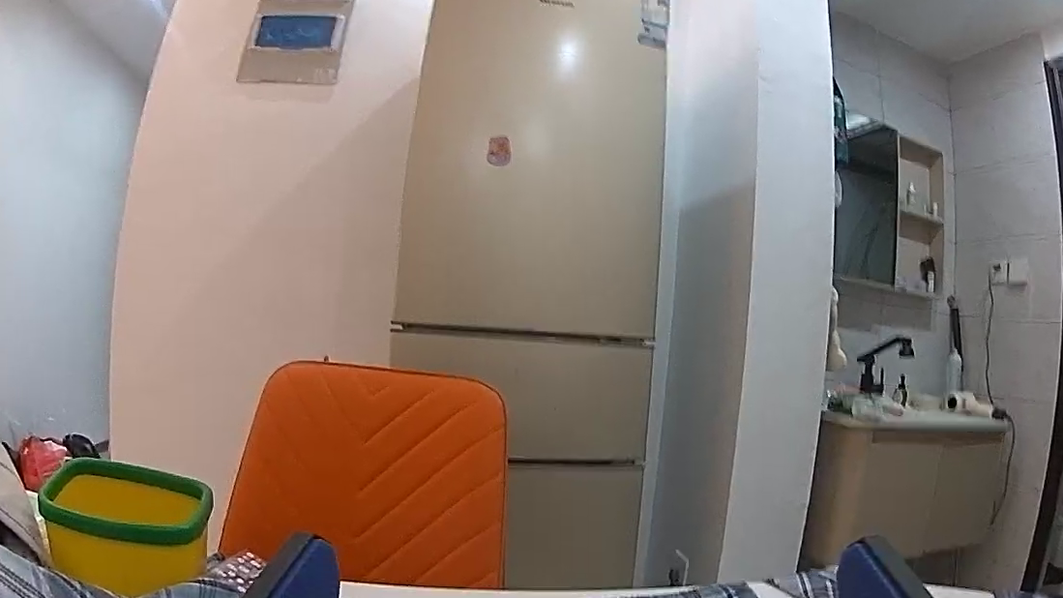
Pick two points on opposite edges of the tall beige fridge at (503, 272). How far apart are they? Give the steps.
Actual size ≈ 51.1 cm
Endpoints: (399, 265), (657, 284)
Apparent size = sqrt((657 - 399)^2 + (284 - 265)^2) = 259 px
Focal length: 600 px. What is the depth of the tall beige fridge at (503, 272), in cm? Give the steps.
Distance from the camera = focal length * actual size / apparent size = 600 * 51.1 / 259 = 118.4 cm
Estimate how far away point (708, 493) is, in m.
1.453
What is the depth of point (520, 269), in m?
1.122
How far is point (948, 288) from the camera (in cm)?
200.7
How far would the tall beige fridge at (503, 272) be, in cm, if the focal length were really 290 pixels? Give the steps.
Distance from the camera = focal length * actual size / apparent size = 290 * 51.1 / 259 = 57.2 cm
